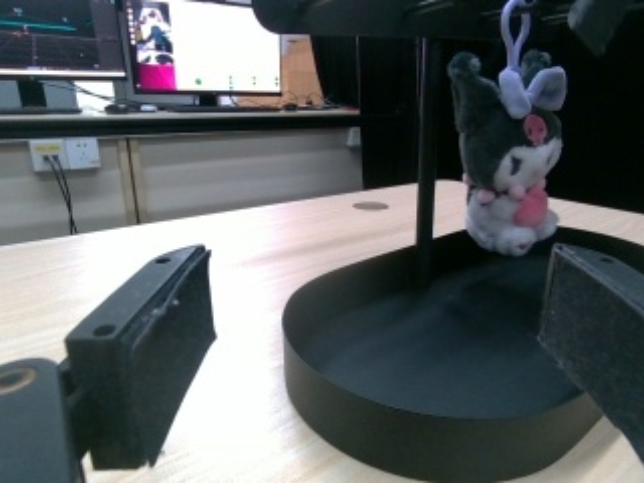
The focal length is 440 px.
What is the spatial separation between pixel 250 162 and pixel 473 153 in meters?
1.385

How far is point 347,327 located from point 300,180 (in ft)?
4.806

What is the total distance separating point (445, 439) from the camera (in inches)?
5.95

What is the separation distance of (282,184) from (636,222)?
1298 mm

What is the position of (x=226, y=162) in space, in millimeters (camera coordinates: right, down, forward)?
(-336, -281, 1546)

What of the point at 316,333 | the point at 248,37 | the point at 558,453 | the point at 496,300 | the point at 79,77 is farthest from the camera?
the point at 248,37

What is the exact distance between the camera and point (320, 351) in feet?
0.790

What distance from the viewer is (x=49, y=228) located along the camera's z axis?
4.272ft

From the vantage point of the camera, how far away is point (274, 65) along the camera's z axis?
1.820 metres

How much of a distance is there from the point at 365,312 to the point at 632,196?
2.736ft

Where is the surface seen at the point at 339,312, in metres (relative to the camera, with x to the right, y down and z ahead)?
(0.011, 0.046, 0.278)

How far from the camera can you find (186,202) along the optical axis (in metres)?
1.518

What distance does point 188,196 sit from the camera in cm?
151.6

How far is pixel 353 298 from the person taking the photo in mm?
286

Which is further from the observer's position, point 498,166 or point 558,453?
point 498,166

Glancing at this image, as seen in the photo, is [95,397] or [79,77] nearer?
[95,397]

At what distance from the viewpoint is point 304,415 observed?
18.9cm
